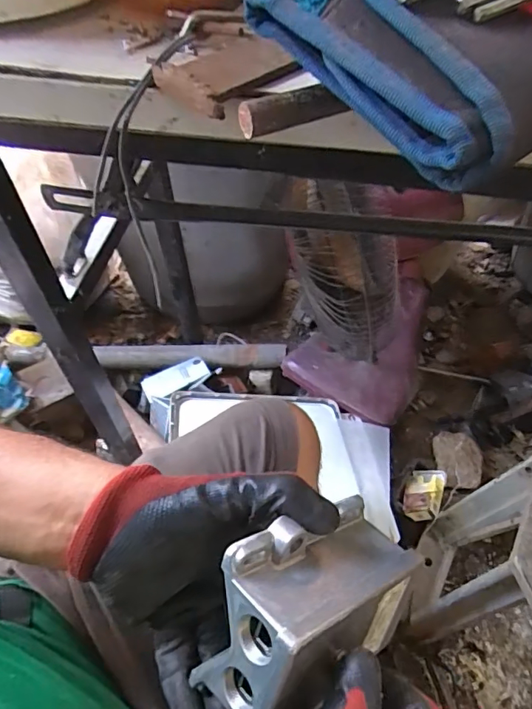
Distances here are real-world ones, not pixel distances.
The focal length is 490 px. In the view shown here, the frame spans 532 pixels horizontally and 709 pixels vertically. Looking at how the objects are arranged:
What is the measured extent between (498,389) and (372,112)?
89.8 centimetres

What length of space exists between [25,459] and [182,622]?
0.436 feet

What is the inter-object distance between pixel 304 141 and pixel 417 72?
10.5cm

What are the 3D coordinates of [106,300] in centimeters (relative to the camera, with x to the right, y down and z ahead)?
(-39.2, -12.3, 130.7)

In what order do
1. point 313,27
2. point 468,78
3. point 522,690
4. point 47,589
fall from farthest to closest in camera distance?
point 522,690 > point 47,589 > point 313,27 > point 468,78

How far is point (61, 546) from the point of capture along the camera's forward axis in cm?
27.4

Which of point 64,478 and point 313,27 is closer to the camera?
point 313,27

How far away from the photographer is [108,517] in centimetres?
26.7

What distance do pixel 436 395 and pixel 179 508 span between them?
86.6 cm

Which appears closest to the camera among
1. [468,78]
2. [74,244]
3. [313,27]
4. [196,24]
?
[468,78]

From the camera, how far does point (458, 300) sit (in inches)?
49.48

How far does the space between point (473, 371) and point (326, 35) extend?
3.146ft

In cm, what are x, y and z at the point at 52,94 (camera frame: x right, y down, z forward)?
(-12.3, -15.0, 32.4)

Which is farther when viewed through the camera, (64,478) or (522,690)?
(522,690)

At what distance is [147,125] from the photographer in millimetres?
329

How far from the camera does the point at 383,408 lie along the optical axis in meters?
0.90

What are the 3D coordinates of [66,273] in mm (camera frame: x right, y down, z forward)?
(-208, -80, 560)

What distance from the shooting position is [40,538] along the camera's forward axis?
0.906 feet

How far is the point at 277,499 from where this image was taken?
0.26 m

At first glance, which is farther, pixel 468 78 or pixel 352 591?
pixel 352 591

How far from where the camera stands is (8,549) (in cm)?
28.0

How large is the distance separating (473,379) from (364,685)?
91.4 cm

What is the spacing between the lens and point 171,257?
87.7 cm
